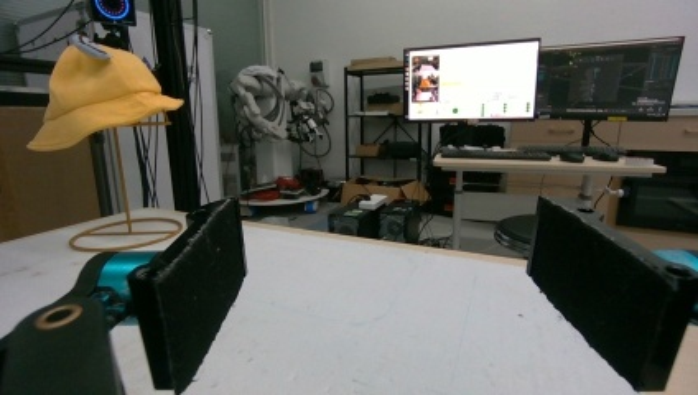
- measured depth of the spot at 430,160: 3.196 meters.
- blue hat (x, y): No blue hat in view.
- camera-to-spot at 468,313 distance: 0.350 meters.
